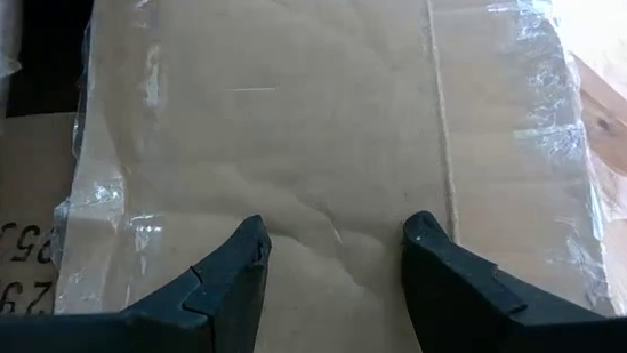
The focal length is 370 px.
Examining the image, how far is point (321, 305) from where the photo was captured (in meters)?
0.104

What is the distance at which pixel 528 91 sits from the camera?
12.0cm

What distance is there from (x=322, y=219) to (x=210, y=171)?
37mm

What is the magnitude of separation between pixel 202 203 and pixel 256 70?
47 millimetres

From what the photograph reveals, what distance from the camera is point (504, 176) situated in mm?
113

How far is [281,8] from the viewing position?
12.6 cm

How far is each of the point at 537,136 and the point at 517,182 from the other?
0.017 metres

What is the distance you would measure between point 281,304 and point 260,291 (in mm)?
17

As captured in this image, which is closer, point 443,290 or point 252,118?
point 443,290

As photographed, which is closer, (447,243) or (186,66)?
(447,243)

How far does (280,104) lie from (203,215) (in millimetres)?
42

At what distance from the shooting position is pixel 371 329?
0.337ft

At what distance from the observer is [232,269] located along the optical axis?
7.2 centimetres

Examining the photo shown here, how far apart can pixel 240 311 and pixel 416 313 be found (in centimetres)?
4.5

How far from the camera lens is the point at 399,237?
0.108 metres

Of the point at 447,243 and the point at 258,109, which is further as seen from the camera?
the point at 258,109

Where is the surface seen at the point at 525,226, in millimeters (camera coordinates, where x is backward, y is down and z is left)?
(-110, 15, -62)

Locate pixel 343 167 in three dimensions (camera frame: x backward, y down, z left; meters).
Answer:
(-0.113, -0.003, -0.009)

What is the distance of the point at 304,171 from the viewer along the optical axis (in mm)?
113

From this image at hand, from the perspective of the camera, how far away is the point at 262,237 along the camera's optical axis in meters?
0.092

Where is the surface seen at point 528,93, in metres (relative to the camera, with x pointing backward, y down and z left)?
(-0.119, -0.027, -0.068)
